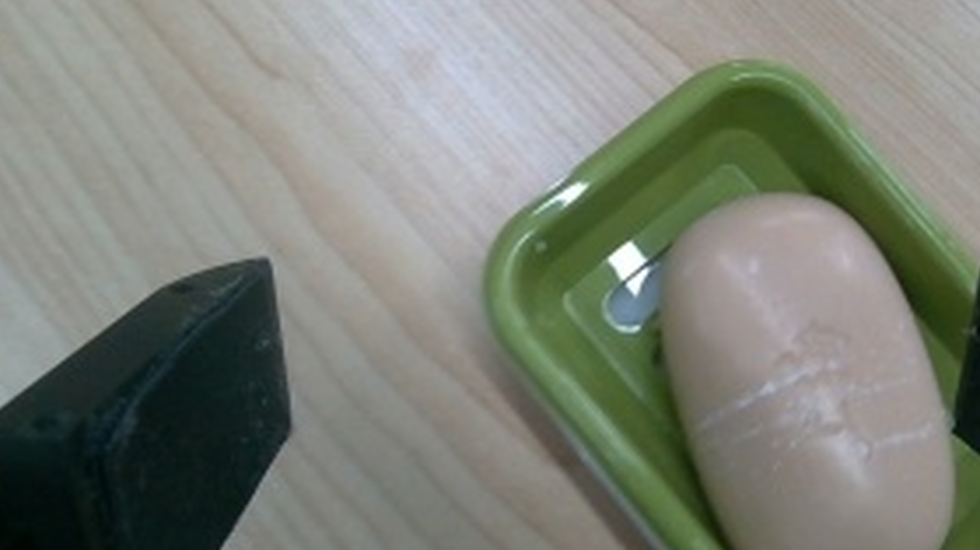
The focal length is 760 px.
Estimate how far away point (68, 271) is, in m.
0.193
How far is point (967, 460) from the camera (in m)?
0.185
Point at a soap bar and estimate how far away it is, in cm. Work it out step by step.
Pixel: (806, 390)
Endpoints: (689, 435), (929, 361)
Apparent size = sqrt((929 - 689)**2 + (435 - 361)**2) = 251 px
Real size ~ 5.6 cm
Depth = focal length * real size / apparent size = 760 * 5.6 / 251 = 17.0 cm
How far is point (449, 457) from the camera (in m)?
0.190
